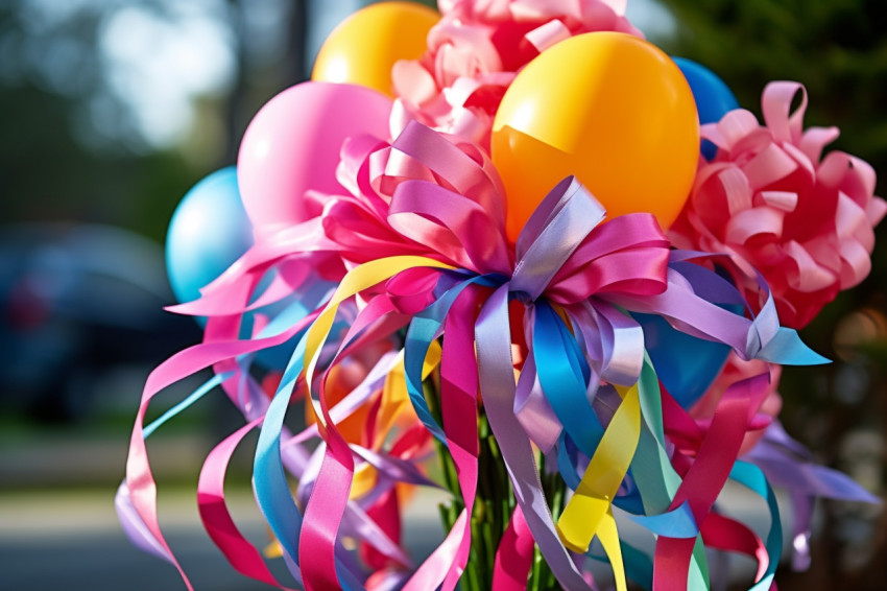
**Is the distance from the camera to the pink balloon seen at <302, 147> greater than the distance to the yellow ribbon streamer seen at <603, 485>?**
yes

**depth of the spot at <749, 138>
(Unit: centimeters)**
approx. 102.4 cm

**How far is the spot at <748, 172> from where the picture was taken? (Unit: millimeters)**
approx. 1017 mm

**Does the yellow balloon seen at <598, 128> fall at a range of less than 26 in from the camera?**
no

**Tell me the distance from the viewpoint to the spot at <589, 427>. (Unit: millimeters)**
approx. 924 mm

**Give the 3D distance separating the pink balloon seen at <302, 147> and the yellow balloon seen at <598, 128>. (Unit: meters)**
approx. 0.226 m

